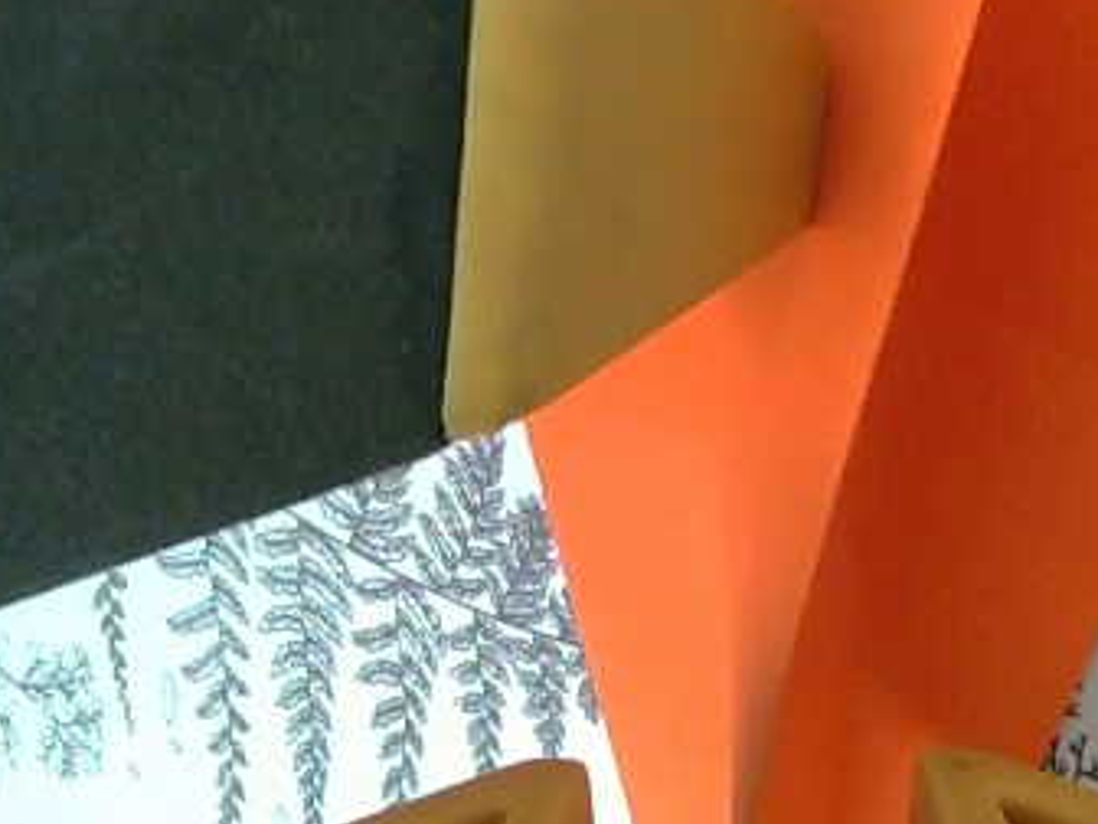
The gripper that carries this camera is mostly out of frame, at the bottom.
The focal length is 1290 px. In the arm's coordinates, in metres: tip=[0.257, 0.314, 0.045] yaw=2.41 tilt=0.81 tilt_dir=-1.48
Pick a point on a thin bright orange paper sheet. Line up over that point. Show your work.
Thin bright orange paper sheet: at (890, 541)
Spot straight below the gripper: (932, 747)
Error right in the image ≈ -0.003 m
Error up in the image ≈ 0.019 m
Image right, in the arm's axes = (cos(yaw), sin(yaw)) = (cos(2.41), sin(2.41)) = (-0.744, 0.668)
Image up, in the arm's axes = (-sin(yaw), cos(yaw)) = (-0.668, -0.744)
Move = error right × image right + error up × image up = -0.003 × (-0.744, 0.668) + 0.019 × (-0.668, -0.744) = (-0.010, -0.016) m
Goal = tip + move = (0.257, 0.314) + (-0.010, -0.016) = (0.247, 0.298) m
Length of the move = √((-0.010)² + (-0.016)²) = 0.019 m
Lined up before the move (within 0.02 m)? 0.019 < 0.02, so yes
